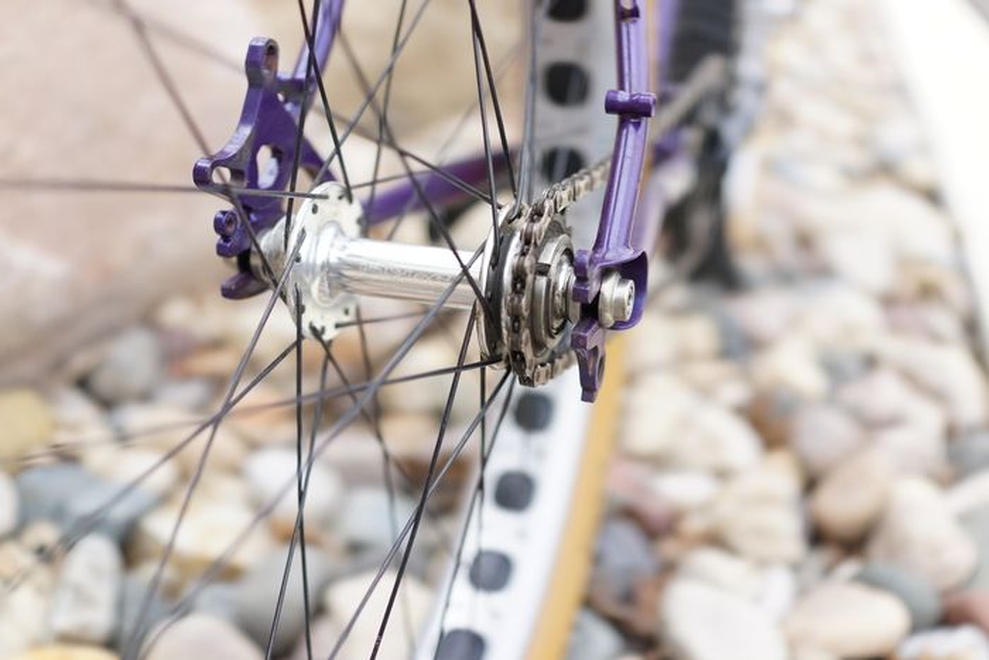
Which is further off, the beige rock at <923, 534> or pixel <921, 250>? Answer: pixel <921, 250>
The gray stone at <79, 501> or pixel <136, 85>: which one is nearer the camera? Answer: gray stone at <79, 501>
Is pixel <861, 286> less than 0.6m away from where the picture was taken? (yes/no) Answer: No
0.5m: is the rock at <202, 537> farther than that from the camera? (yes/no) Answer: Yes
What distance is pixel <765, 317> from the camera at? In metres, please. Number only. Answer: 1.39
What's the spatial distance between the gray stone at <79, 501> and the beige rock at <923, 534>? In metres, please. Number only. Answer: 0.51
